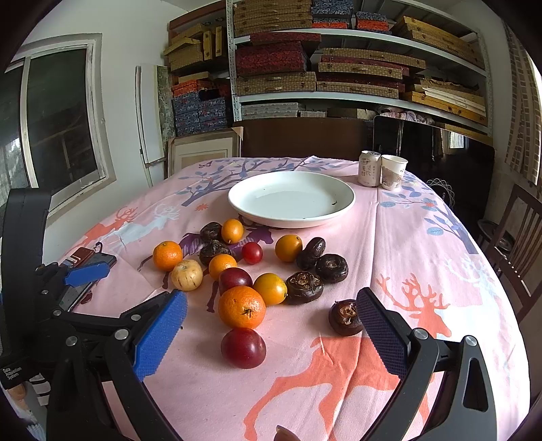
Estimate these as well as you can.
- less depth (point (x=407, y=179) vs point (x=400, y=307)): point (x=400, y=307)
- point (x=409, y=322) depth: 0.176 meters
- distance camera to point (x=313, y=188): 0.484 meters
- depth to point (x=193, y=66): 1.200 meters
